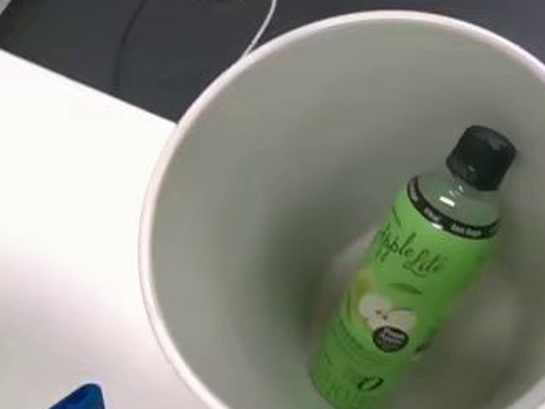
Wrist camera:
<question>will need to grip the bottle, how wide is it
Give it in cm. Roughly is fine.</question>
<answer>6 centimetres, roughly.</answer>
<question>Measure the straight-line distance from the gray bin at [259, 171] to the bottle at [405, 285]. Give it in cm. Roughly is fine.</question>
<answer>It's about 10 centimetres.</answer>
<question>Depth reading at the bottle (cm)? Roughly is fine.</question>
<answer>Close to 36 centimetres.</answer>
